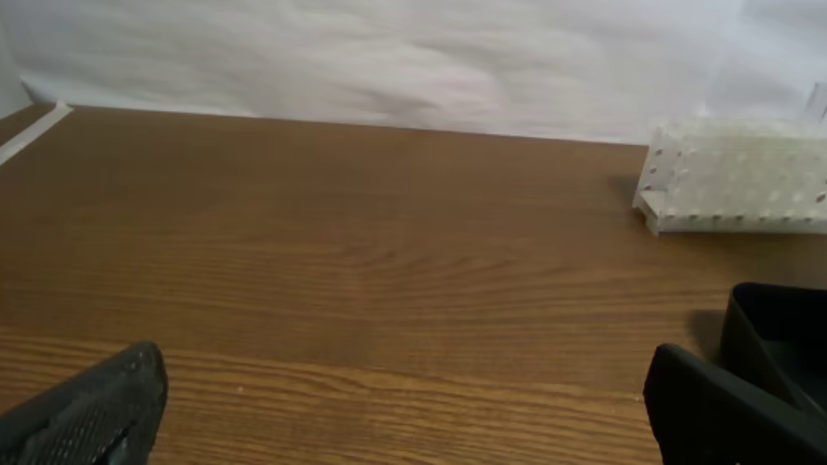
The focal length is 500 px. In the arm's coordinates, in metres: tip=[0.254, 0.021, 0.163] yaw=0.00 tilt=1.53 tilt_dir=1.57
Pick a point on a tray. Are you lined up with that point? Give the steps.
Tray: pixel (826, 343)
Where the gripper would land if lowered vertically: below the image
Error right in the image ~ 0.278 m
Error up in the image ~ 0.188 m
Image right, in the arm's axes = (cos(yaw), sin(yaw)) = (cos(0.00), sin(0.00)) = (1.000, 0.000)
Image up, in the arm's axes = (-sin(yaw), cos(yaw)) = (0.000, 1.000)
Move = error right * image right + error up * image up = 0.278 * (1.000, 0.000) + 0.188 * (0.000, 1.000) = (0.278, 0.188) m
Goal = tip + move = (0.254, 0.021) + (0.278, 0.188) = (0.532, 0.209) m
Length of the move = sqrt(0.278**2 + 0.188**2) = 0.336 m
Lined up (within 0.02 m)? 0.336 >= 0.02, so no
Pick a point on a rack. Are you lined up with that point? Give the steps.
Rack: pixel (750, 177)
Where the gripper would land if lowered vertically: below the image
Error right in the image ~ 0.283 m
Error up in the image ~ 0.328 m
Image right, in the arm's axes = (cos(yaw), sin(yaw)) = (cos(0.00), sin(0.00)) = (1.000, 0.000)
Image up, in the arm's axes = (-sin(yaw), cos(yaw)) = (0.000, 1.000)
Move = error right * image right + error up * image up = 0.283 * (1.000, 0.000) + 0.328 * (0.000, 1.000) = (0.283, 0.328) m
Goal = tip + move = (0.254, 0.021) + (0.283, 0.328) = (0.537, 0.349) m
Length of the move = sqrt(0.283**2 + 0.328**2) = 0.433 m
Lined up (within 0.02 m)? 0.433 >= 0.02, so no
